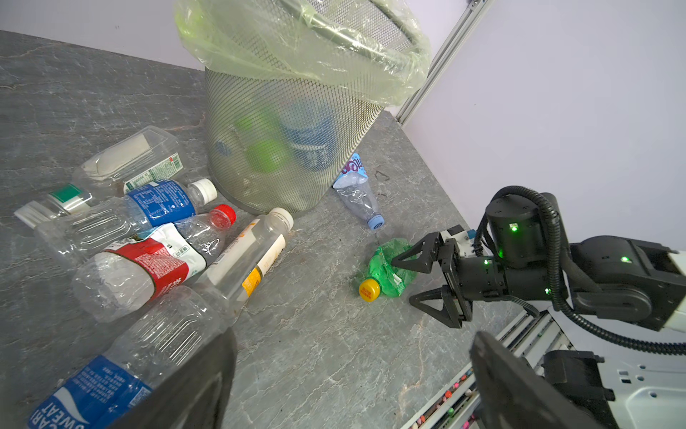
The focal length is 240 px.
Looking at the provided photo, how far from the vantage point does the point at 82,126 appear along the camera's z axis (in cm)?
34.8

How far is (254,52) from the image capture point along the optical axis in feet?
0.70

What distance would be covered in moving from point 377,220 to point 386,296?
0.13 m

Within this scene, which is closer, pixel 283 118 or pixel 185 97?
pixel 283 118

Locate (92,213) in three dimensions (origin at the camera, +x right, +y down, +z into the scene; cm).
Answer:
(-25.7, 0.2, 24.2)

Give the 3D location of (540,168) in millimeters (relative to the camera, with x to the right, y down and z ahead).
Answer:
(494, -102, 619)

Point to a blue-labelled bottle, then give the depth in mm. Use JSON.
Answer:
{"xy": [122, 364], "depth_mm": 195}

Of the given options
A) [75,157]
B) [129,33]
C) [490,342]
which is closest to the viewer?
[490,342]

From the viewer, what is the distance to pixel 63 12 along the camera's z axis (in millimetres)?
395

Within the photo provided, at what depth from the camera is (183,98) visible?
0.47 m

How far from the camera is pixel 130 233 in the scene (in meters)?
0.25

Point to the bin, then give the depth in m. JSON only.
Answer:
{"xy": [289, 129], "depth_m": 0.275}

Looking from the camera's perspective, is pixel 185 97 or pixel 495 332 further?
pixel 495 332

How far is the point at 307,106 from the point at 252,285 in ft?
0.67

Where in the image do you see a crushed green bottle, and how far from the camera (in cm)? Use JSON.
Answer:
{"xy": [386, 271], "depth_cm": 40.8}

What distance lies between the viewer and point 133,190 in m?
0.28

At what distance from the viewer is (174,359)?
0.722ft

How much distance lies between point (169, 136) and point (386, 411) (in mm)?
452

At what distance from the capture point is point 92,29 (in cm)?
42.5

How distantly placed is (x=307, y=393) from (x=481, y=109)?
788 millimetres
